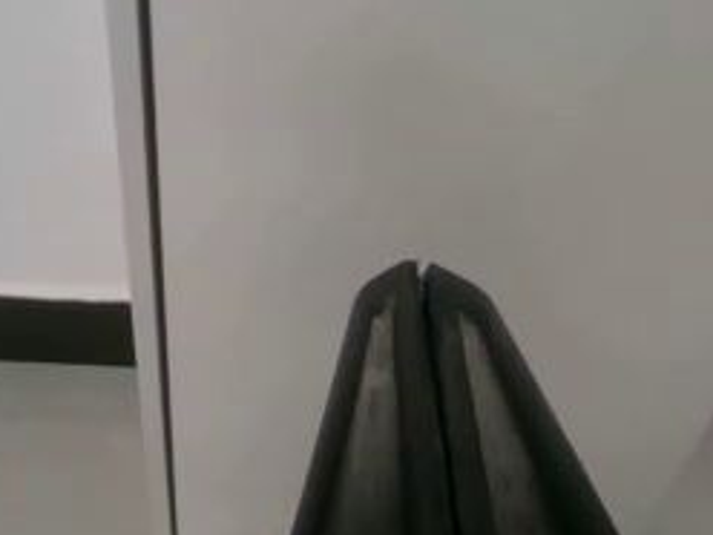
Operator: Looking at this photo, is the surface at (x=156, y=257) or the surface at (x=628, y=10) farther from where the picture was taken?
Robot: The surface at (x=156, y=257).
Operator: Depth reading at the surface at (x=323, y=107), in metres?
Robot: 0.275 meters.
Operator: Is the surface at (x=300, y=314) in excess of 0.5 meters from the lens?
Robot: No.
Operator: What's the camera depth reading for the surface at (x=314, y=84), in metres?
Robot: 0.269 meters.
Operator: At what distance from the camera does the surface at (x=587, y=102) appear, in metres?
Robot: 0.279 meters.
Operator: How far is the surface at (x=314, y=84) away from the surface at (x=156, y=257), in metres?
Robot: 0.082 meters.
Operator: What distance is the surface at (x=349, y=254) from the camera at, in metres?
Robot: 0.314 meters.
